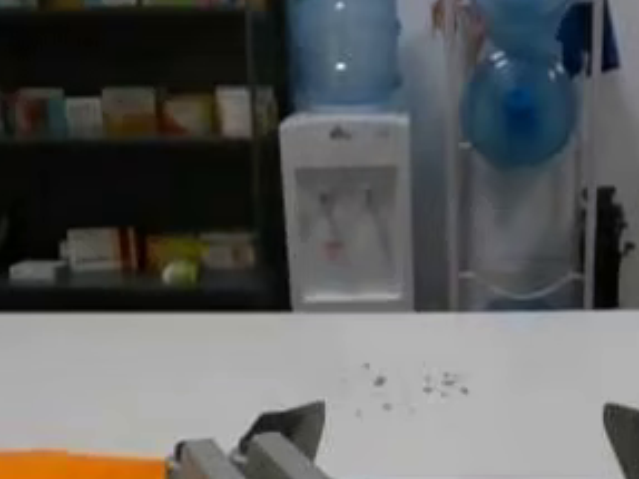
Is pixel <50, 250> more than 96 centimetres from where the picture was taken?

yep

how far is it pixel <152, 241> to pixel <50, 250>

Roughly 35 centimetres.

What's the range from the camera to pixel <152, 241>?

It's roughly 213 centimetres from the lens.

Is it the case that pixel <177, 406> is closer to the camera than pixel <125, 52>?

yep

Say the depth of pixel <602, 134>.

Roughly 194 centimetres.

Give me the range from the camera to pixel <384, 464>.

47 centimetres, roughly.

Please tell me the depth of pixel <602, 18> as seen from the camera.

155 centimetres or so.

